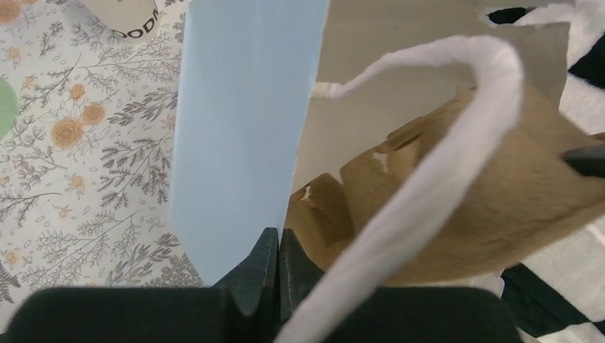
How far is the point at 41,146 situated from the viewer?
43.5cm

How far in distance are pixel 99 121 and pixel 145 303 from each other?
0.485 meters

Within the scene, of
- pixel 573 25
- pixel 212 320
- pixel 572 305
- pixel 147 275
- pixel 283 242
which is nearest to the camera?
pixel 212 320

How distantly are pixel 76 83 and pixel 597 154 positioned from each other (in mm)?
527

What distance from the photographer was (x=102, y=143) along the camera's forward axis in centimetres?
43.8

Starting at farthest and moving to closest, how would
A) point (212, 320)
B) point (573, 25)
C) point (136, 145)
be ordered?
point (136, 145) → point (573, 25) → point (212, 320)

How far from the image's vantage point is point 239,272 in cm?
9.3

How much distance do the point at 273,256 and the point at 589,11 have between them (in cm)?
36.4

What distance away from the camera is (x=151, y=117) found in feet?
1.466

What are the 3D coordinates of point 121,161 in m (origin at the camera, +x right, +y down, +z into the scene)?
(-0.226, -0.012, 0.434)

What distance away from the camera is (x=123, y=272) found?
405 mm

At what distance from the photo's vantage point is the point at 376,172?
134 mm

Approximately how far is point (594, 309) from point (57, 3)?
0.688m

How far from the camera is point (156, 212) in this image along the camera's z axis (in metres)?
0.422

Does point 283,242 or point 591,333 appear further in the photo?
point 591,333

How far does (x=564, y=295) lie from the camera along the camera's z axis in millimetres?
299

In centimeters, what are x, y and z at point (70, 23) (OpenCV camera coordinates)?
(-31.4, -19.9, 47.3)

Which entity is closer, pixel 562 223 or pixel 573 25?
pixel 562 223

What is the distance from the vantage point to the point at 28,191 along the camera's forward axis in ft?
1.387

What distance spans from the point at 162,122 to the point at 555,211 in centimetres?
43.3

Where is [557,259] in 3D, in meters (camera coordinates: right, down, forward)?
(0.204, 0.070, 0.290)

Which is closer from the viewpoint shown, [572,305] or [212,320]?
[212,320]

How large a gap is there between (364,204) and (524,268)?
0.251 m
